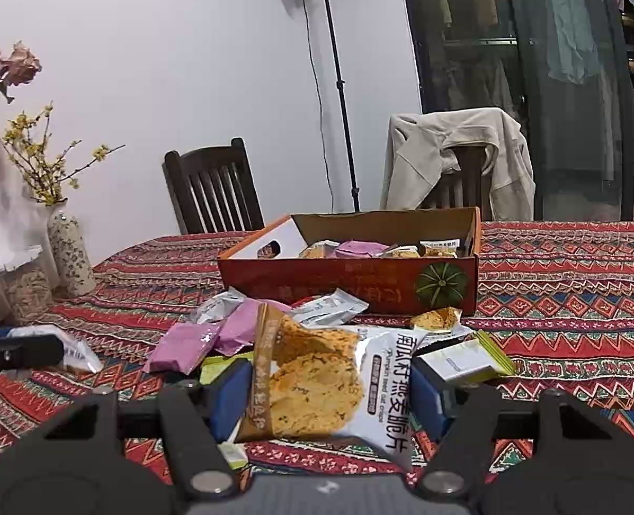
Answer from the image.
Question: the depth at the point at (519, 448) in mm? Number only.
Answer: 221

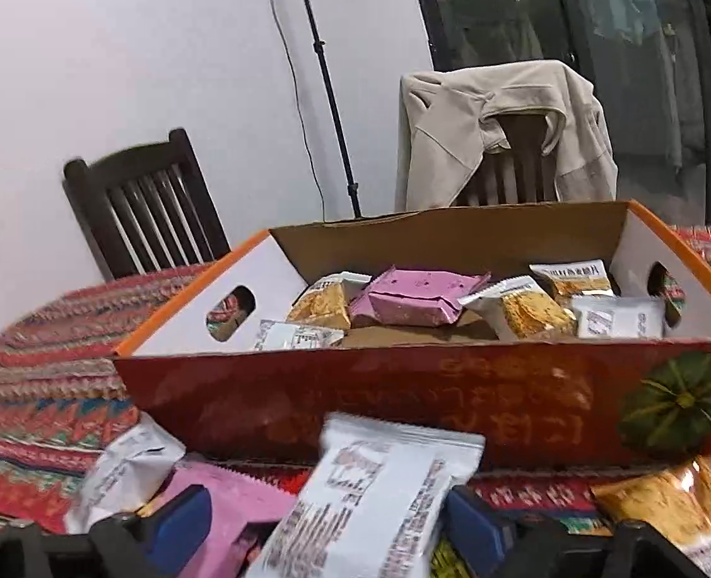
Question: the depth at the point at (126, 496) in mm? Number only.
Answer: 190

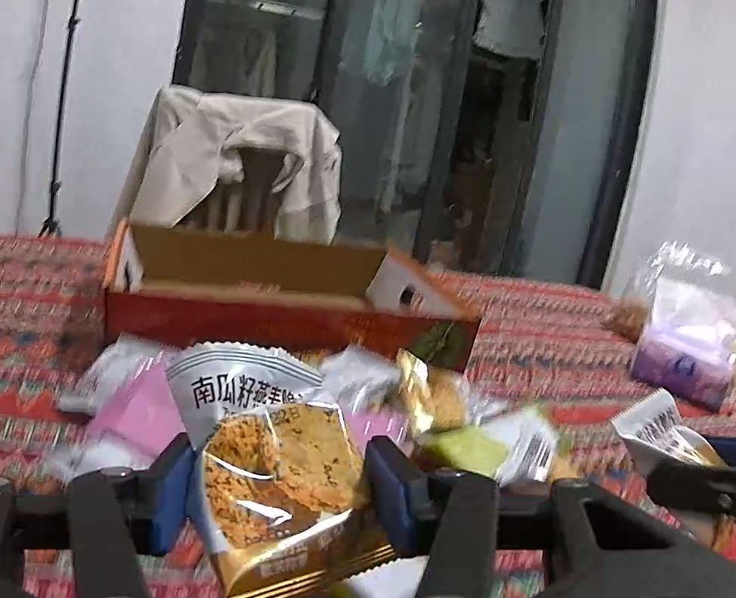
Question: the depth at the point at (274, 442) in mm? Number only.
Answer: 140

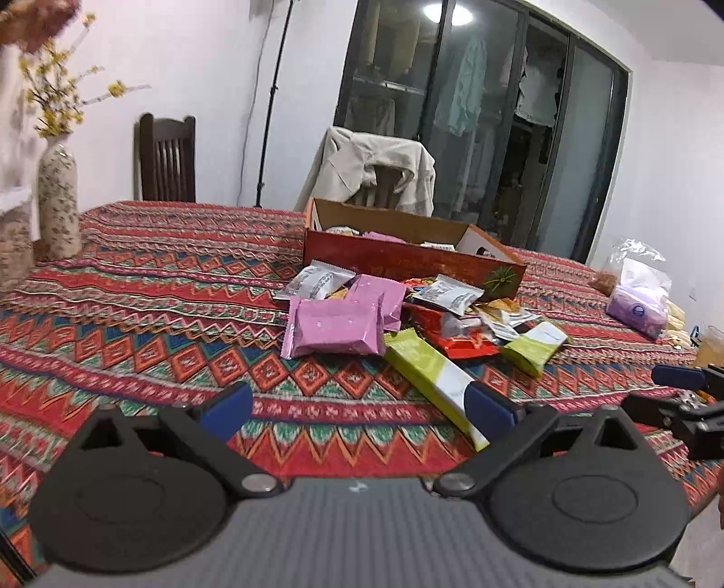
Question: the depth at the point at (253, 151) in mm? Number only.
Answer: 1699

